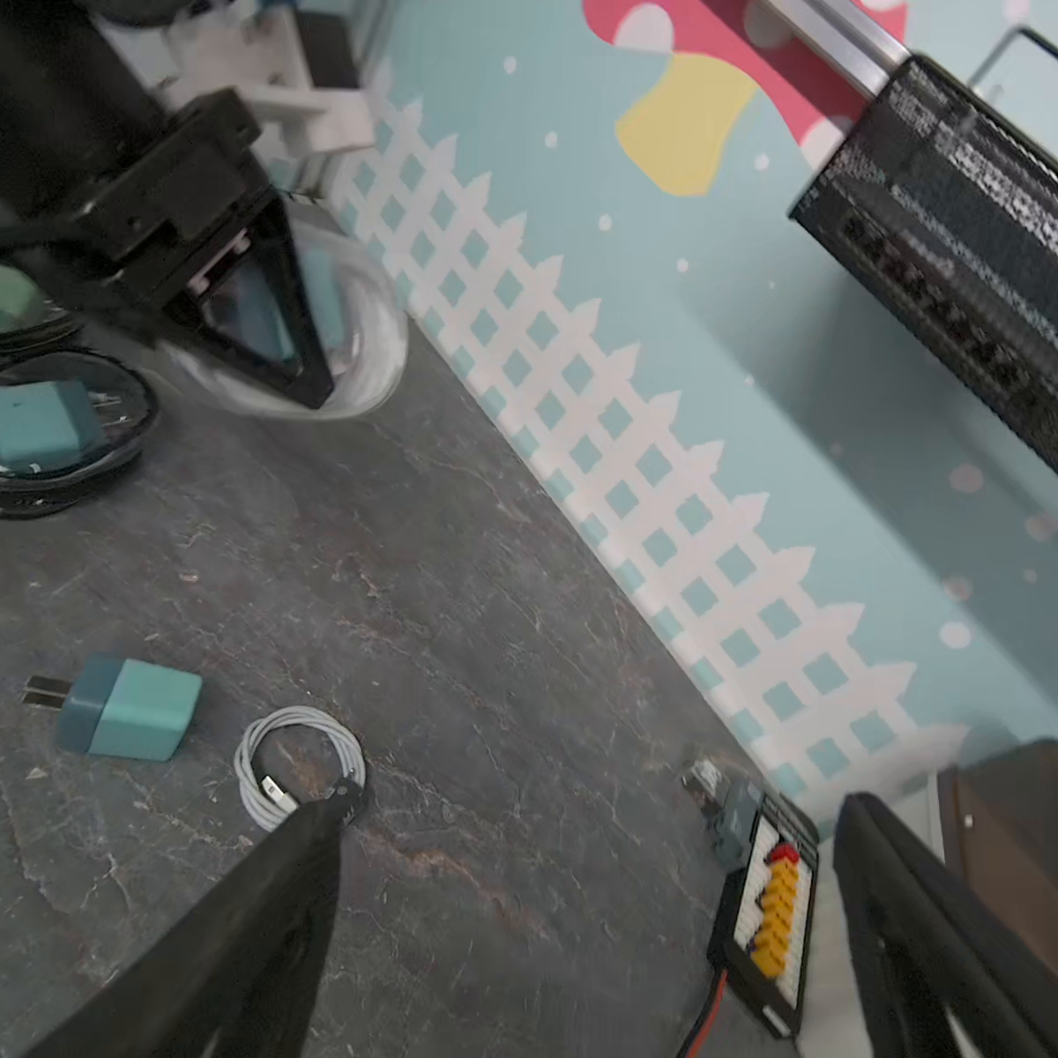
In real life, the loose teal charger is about 76 millimetres long.
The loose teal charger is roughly 43 millimetres across.
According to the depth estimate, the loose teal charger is 254 millimetres from the camera.
